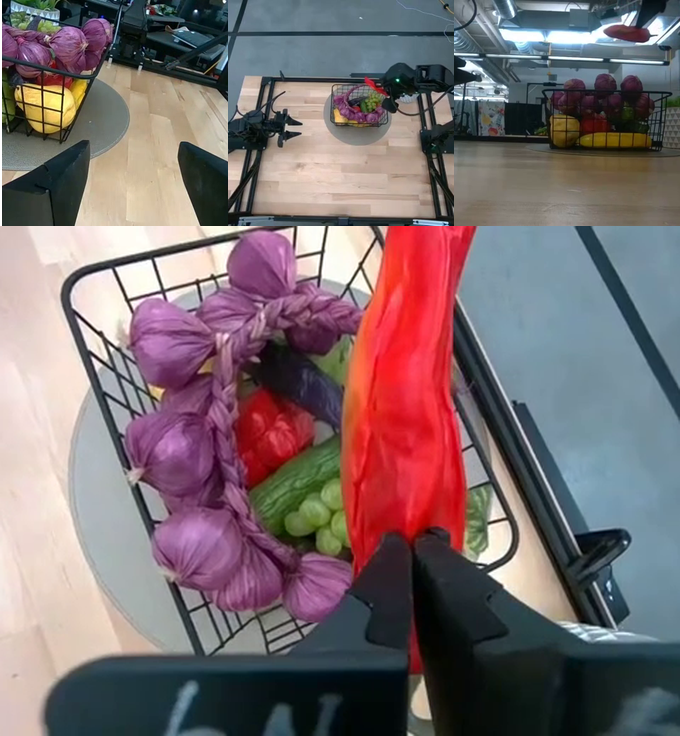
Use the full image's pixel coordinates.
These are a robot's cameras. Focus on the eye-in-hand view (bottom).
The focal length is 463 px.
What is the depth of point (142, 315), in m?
0.263
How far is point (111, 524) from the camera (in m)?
0.373
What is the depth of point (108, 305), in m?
0.414
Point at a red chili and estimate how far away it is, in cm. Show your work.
Location: (403, 410)
Endpoints: (345, 398), (452, 402)
Size in pixels = √((452 − 345)² + (402 − 398)²) = 107 px
Actual size ≈ 2.7 cm
Depth = focal length × actual size / size in pixels = 463 × 2.7 / 107 = 11.7 cm
